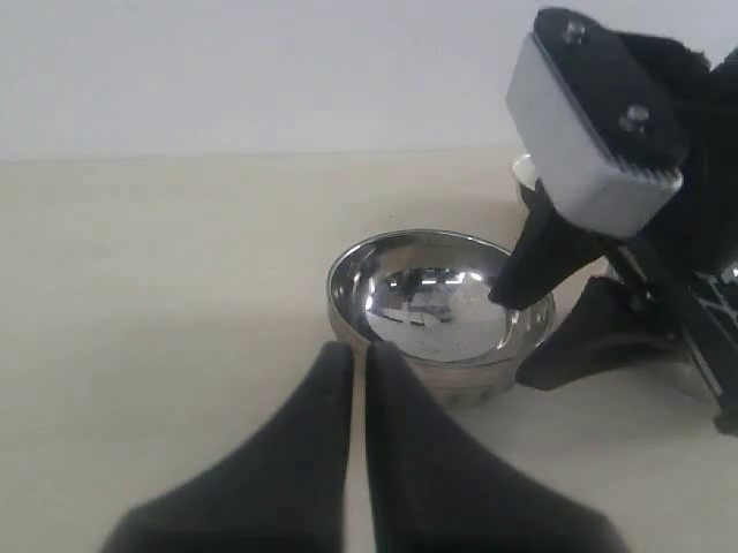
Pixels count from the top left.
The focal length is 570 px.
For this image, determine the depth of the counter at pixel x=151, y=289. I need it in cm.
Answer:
45.1 cm
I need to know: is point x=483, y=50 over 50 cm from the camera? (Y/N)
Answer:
Y
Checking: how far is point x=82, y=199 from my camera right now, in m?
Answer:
0.575 m
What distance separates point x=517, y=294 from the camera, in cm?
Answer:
26.3 cm
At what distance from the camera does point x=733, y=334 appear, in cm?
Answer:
19.1 cm
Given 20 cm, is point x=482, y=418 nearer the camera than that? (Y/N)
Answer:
N
